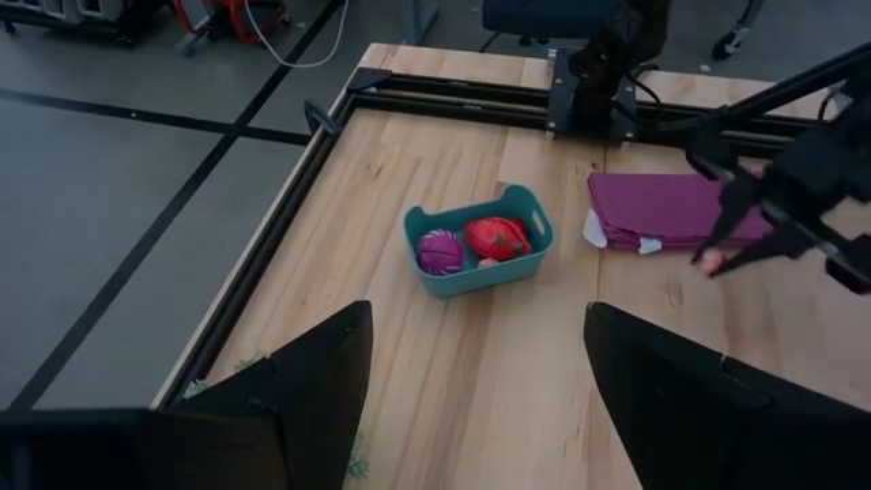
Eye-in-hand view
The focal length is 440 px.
[request] In terms of horizontal position, does the gripper sit left of the red fruit @ x=497, y=238? Format: JSON
[reply] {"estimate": true}
[request] Gripper fingertips to the purple striped ball @ x=440, y=251, straight line: more than 21 in? Format: JSON
[reply] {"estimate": false}
